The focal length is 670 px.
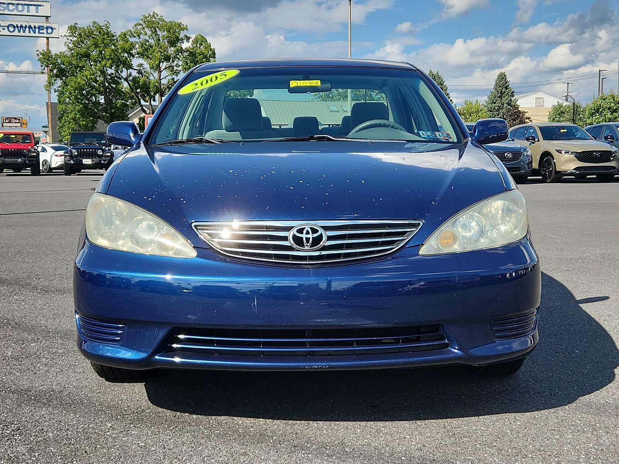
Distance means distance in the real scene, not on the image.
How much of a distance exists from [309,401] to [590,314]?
2.27m

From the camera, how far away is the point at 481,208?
265cm

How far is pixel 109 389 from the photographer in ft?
9.64

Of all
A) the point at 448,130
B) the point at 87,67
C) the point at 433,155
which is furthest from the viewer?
the point at 87,67

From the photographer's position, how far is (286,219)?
2477 millimetres

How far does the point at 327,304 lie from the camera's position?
2344 mm

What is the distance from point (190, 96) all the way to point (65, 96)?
45172 mm

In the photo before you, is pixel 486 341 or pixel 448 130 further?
pixel 448 130

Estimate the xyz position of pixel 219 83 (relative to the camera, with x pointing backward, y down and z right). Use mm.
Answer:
(-4070, -901, -546)

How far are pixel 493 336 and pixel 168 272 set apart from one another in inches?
48.6

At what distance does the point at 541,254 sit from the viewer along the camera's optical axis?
647 cm

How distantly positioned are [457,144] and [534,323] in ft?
3.85

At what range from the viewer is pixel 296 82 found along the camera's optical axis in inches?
158

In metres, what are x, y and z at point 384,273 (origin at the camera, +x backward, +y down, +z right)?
(-2.38, 0.15, 0.27)

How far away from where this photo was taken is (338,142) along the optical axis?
3.44m

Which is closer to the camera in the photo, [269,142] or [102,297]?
[102,297]

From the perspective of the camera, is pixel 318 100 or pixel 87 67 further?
pixel 87 67

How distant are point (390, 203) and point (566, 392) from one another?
117 cm

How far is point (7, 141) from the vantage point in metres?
26.4

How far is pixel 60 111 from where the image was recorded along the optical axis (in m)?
47.0

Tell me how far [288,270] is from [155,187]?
0.73m

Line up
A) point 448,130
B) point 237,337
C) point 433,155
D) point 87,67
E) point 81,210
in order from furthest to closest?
point 87,67, point 81,210, point 448,130, point 433,155, point 237,337

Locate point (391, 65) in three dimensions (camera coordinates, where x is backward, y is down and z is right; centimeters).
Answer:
(-429, -106, 52)
